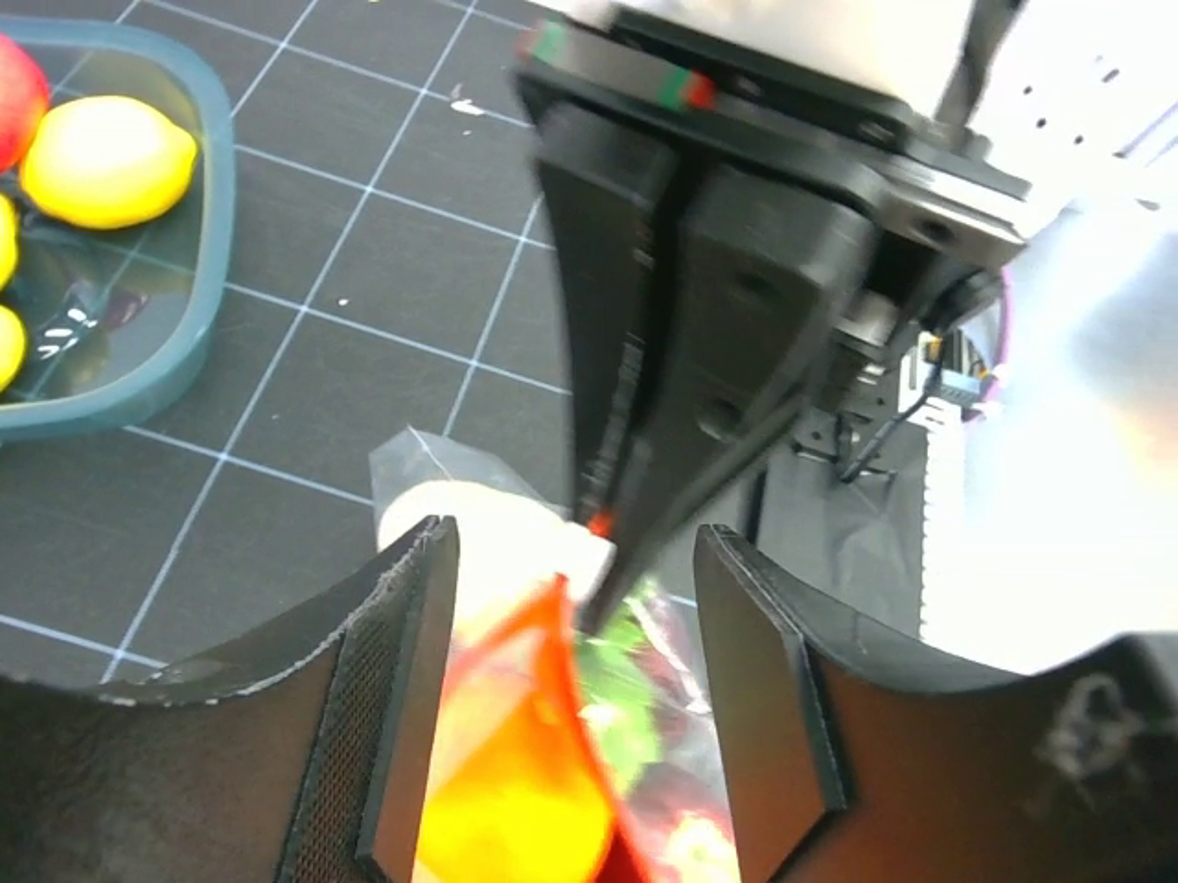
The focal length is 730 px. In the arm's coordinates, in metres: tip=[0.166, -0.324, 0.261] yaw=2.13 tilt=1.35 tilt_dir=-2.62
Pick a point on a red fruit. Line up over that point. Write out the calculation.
Red fruit: pixel (34, 102)
Spot straight below the gripper: (570, 543)
Offset right in the image: about -0.267 m
Offset up in the image: about 0.283 m
Image right, in the arm's axes = (cos(yaw), sin(yaw)) = (cos(2.13), sin(2.13)) = (-0.531, 0.848)
Image up, in the arm's axes = (-sin(yaw), cos(yaw)) = (-0.848, -0.531)
Move = offset right * image right + offset up * image up = -0.267 * (-0.531, 0.848) + 0.283 * (-0.848, -0.531) = (-0.098, -0.377) m
Goal = tip + move = (0.166, -0.324) + (-0.098, -0.377) = (0.068, -0.701) m
Length of the move = sqrt((-0.098)^2 + (-0.377)^2) = 0.390 m
Lined up already (within 0.02 m)? 0.390 >= 0.02, so no
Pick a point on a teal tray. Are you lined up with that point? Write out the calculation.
Teal tray: pixel (116, 308)
Spot straight below the gripper: (570, 543)
Offset right in the image: about -0.239 m
Offset up in the image: about 0.211 m
Image right, in the arm's axes = (cos(yaw), sin(yaw)) = (cos(2.13), sin(2.13)) = (-0.531, 0.848)
Image up, in the arm's axes = (-sin(yaw), cos(yaw)) = (-0.848, -0.531)
Move = offset right * image right + offset up * image up = -0.239 * (-0.531, 0.848) + 0.211 * (-0.848, -0.531) = (-0.052, -0.315) m
Goal = tip + move = (0.166, -0.324) + (-0.052, -0.315) = (0.114, -0.639) m
Length of the move = sqrt((-0.052)^2 + (-0.315)^2) = 0.319 m
Lined up (within 0.02 m)? 0.319 >= 0.02, so no
